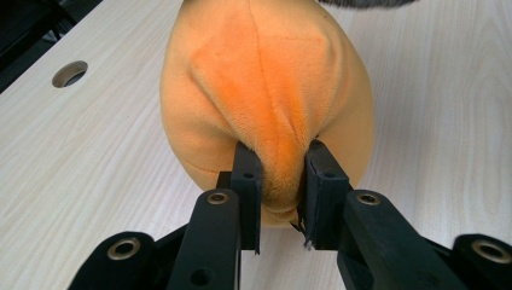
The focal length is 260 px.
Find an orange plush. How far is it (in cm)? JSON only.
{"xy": [266, 83], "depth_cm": 8.3}
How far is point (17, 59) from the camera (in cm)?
103.4
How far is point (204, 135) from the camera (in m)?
0.099
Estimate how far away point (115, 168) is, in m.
0.244
